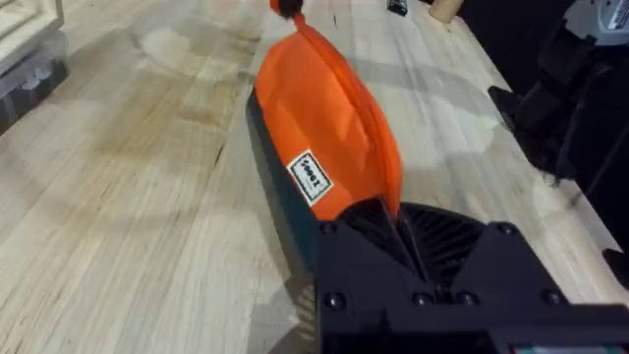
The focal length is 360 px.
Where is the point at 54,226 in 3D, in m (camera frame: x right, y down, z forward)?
(-0.151, 0.027, 0.210)

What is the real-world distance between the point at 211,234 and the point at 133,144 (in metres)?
0.098

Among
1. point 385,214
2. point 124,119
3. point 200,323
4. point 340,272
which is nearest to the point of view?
point 340,272

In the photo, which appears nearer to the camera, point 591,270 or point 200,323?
point 200,323

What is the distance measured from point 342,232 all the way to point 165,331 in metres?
0.113

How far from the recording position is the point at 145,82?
0.326m

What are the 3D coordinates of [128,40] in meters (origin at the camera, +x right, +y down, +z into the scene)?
(-0.184, -0.140, 0.359)

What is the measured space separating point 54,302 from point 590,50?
0.532 meters

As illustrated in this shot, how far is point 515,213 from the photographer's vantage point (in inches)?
14.90

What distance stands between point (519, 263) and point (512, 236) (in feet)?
0.057

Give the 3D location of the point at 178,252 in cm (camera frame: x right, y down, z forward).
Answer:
(-8.4, 4.5, 22.5)

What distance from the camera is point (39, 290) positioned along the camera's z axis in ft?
0.608

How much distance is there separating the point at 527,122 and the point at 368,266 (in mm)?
473

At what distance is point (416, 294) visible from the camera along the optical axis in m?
0.123

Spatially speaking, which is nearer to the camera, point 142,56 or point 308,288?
point 308,288

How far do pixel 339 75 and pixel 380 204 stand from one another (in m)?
0.086

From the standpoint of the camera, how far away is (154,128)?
29.0 centimetres

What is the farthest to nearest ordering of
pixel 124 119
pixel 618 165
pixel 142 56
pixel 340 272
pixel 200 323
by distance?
pixel 618 165 → pixel 142 56 → pixel 124 119 → pixel 200 323 → pixel 340 272

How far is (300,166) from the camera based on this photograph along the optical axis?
0.219 m

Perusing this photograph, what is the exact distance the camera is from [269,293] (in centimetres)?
22.6

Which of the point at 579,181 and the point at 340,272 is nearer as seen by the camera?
the point at 340,272

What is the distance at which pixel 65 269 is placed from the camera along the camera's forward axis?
19.6 centimetres

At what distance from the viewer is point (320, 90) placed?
22.1 cm
